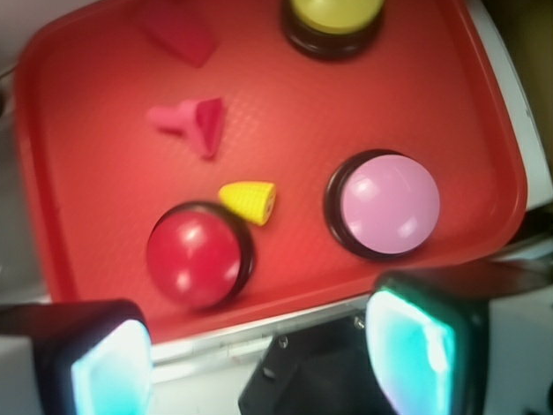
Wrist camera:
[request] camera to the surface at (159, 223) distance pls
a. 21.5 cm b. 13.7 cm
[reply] a.
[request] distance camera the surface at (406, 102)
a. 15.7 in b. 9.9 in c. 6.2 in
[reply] b.
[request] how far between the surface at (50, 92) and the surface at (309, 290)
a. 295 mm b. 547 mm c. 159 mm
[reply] a.
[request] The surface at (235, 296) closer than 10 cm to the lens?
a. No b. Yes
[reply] a.
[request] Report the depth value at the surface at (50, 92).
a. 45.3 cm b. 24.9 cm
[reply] b.
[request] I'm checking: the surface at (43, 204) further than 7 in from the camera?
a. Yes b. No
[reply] a.
